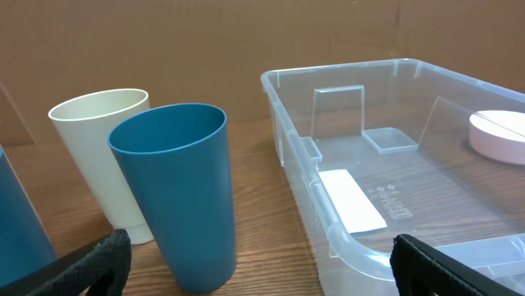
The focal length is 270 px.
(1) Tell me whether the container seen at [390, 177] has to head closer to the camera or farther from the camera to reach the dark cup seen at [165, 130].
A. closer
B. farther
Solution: A. closer
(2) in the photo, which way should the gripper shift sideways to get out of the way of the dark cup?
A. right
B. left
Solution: A. right
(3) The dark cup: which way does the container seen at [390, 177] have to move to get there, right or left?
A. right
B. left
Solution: B. left
